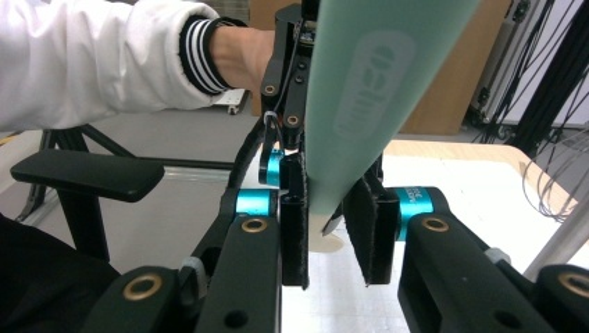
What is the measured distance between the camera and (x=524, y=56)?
45.37 inches

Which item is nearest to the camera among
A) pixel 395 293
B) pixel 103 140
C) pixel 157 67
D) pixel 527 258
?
pixel 157 67

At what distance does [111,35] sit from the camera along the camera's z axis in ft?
0.990

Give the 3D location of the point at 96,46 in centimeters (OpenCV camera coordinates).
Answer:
(-20.2, -12.2, 30.5)

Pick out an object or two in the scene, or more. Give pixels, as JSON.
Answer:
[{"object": "green handle", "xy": [368, 89]}]

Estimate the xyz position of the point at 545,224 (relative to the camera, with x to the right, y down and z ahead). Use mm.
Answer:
(378, 88, 452)

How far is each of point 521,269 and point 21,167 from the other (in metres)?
0.735

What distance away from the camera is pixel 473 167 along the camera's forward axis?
56.8cm

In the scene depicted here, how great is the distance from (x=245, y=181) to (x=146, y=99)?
220 mm

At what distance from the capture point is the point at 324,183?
3.56 inches

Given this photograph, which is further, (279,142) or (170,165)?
(170,165)

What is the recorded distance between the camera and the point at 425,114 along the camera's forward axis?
1967 millimetres

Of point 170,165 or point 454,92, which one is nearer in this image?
point 170,165

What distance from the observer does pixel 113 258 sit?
3.553 feet

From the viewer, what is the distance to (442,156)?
0.602 m

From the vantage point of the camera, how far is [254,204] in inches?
3.28

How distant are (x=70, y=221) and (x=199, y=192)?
2.852 feet

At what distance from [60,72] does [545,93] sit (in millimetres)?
1556
